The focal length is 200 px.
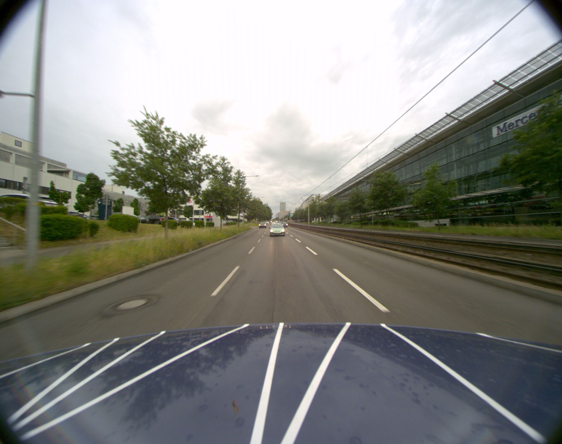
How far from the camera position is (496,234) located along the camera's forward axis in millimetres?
19902

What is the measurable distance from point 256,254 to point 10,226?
13.1 metres

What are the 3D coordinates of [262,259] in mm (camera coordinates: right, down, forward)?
(-882, 1610, 9079)

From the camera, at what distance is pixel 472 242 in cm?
1188

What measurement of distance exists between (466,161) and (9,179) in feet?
271

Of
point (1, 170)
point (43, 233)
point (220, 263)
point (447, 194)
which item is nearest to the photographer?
point (220, 263)

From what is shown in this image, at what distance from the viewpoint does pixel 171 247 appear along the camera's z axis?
33.8ft

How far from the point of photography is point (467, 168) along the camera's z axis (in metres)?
38.5

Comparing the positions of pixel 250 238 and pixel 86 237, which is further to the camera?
pixel 250 238

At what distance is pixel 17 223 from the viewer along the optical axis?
10.9m

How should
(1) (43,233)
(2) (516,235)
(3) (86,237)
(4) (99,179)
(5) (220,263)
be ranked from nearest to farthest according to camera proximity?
(5) (220,263)
(1) (43,233)
(3) (86,237)
(2) (516,235)
(4) (99,179)

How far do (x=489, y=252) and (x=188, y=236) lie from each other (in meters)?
16.9

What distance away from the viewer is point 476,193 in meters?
32.7

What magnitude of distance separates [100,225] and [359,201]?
48.2m

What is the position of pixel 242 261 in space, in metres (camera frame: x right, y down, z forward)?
(-1.72, 1.66, 8.69)

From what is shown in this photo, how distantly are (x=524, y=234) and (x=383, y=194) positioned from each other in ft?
86.7

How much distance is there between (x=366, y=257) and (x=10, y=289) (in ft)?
34.6

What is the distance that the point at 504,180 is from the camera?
18815 mm

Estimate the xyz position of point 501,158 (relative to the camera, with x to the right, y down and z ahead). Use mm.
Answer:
(20300, -6040, 18236)

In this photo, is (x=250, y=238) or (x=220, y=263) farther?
(x=250, y=238)

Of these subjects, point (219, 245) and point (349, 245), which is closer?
point (349, 245)

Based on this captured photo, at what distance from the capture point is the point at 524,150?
16.6m

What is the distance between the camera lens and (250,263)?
8256mm
